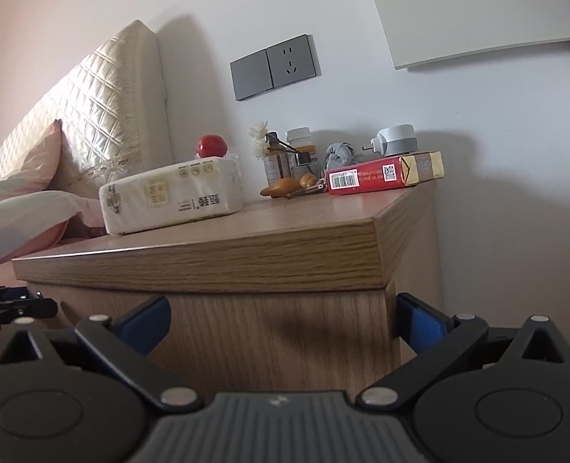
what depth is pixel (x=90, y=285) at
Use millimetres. 205 mm
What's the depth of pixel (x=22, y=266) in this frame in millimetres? 275 mm
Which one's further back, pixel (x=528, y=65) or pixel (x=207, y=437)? pixel (x=528, y=65)
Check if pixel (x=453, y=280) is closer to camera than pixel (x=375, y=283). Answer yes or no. no
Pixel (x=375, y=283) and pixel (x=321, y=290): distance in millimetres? 22 mm
